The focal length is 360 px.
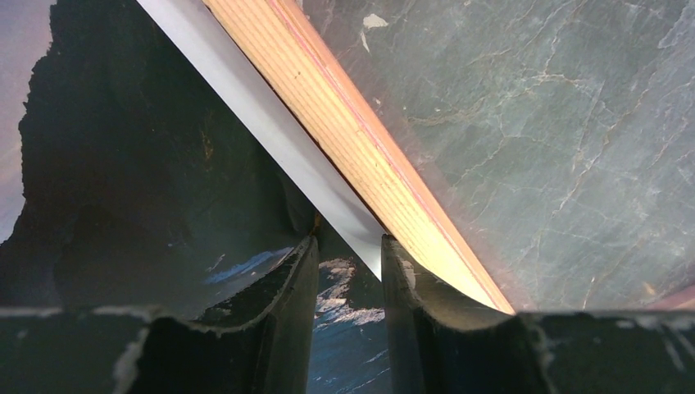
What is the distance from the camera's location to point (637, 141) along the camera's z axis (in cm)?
14.2

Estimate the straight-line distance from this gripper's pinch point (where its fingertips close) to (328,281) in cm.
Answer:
2.8

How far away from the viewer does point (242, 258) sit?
0.526 feet

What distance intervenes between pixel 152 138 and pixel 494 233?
14.7cm

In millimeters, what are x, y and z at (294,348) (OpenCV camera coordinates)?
(-14, 36, 84)

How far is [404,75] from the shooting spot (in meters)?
0.125

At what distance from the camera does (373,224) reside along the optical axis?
0.495 feet

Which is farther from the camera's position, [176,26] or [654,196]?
[654,196]

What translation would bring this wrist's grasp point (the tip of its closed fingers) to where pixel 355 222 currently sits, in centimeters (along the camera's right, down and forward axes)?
(0.3, -0.9, 0.0)

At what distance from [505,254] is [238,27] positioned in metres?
0.143

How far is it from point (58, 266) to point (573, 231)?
0.234 meters

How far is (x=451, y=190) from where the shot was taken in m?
0.147

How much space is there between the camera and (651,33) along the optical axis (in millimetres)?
124

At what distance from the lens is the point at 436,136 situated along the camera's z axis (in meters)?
0.136

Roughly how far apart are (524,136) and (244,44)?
0.109 metres

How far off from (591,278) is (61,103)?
0.781 feet

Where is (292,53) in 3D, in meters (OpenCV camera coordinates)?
(-0.020, -0.048, 0.116)

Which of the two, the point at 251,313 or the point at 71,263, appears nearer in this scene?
the point at 251,313

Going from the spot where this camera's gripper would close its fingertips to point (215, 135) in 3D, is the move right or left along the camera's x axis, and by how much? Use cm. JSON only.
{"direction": "left", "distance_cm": 5.0}

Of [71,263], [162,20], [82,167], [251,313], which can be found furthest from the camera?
[71,263]

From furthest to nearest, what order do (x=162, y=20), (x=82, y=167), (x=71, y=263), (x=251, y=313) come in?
(x=71, y=263) > (x=82, y=167) > (x=162, y=20) > (x=251, y=313)

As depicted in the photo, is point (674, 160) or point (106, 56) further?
point (674, 160)

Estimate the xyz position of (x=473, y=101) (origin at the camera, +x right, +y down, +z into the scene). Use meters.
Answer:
(0.045, -0.036, 0.131)

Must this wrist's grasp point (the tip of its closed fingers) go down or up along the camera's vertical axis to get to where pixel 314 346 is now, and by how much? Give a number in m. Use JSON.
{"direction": "down", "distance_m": 0.058}

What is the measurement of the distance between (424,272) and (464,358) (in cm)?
5.4

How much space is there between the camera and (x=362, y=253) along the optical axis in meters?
0.157

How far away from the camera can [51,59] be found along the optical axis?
0.381ft
